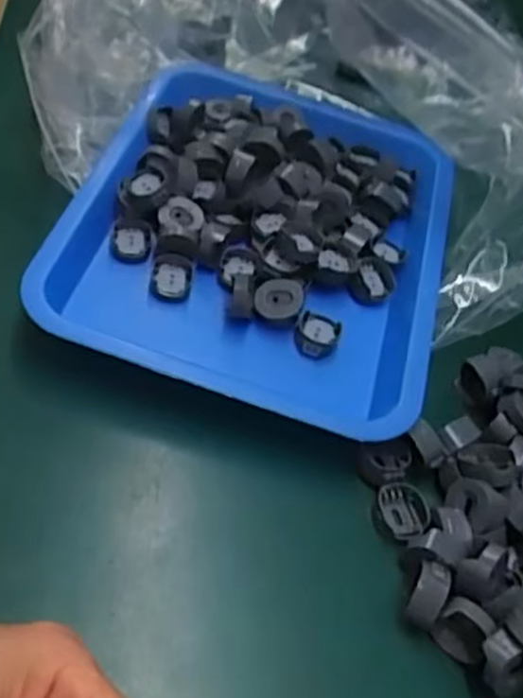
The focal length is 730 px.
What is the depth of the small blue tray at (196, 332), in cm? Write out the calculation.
Edges: (32, 258), (426, 389)
True size ≈ 26.7 cm
Size in the image = √((426 − 32)² + (389 − 258)²) = 415 px
Distance from the camera = focal length × true size ÷ size in the image = 730 × 26.7 ÷ 415 = 47.0 cm
